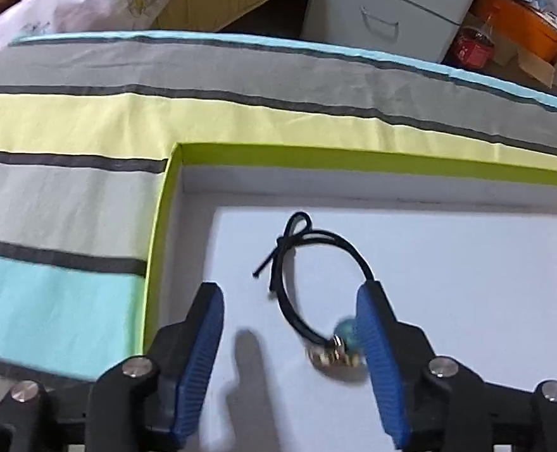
Estimate how far from the lens the lime-green tray at column 161, row 237 is. I need it in inches. Reply in plain English. -> By my estimate, the lime-green tray at column 161, row 237 is 5.2 inches from the camera.
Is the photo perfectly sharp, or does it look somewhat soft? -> Somewhat soft
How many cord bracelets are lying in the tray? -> One
Depth reading at pixel column 388, row 179 in inches? Reply in plain English. -> The distance between the lens and pixel column 388, row 179 is 6.7 inches.
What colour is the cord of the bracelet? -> Black
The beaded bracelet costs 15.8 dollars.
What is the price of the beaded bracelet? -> 15.8 dollars
